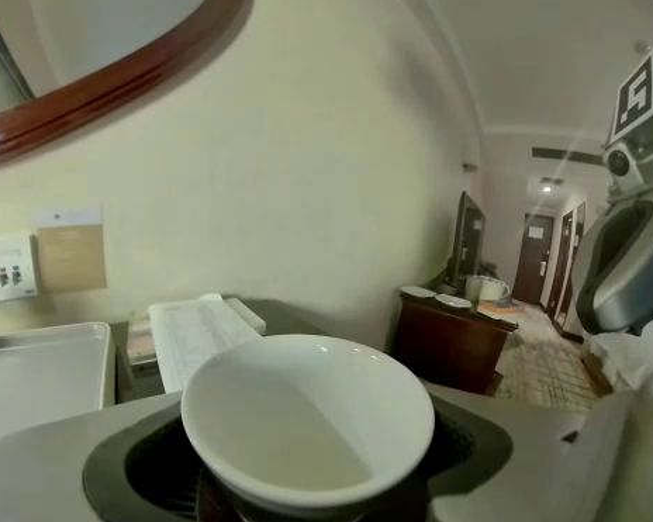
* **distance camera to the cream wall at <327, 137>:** 49 cm
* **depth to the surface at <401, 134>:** 76 cm
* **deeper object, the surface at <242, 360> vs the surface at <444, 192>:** the surface at <444, 192>
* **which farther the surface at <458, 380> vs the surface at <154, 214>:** the surface at <458, 380>
